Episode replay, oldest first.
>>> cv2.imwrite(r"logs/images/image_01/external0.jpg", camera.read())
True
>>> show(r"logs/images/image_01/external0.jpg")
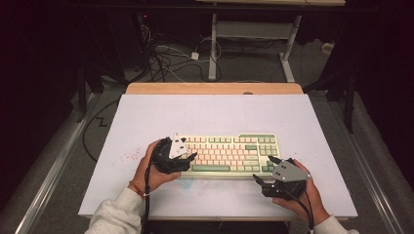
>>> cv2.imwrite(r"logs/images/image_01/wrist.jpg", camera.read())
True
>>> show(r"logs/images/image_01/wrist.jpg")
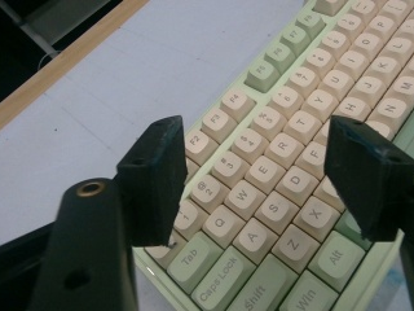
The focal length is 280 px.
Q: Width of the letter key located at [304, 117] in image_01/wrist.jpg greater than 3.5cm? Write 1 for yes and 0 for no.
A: 0
